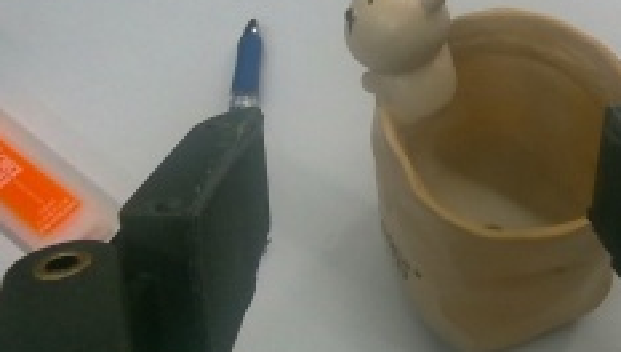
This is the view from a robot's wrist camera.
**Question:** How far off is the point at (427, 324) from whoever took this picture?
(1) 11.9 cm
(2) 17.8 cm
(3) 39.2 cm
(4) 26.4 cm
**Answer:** 2

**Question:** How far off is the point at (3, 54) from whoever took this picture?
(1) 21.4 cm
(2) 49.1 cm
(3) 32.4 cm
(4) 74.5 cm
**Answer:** 3

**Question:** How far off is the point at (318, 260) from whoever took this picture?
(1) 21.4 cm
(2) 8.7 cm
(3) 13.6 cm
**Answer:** 1

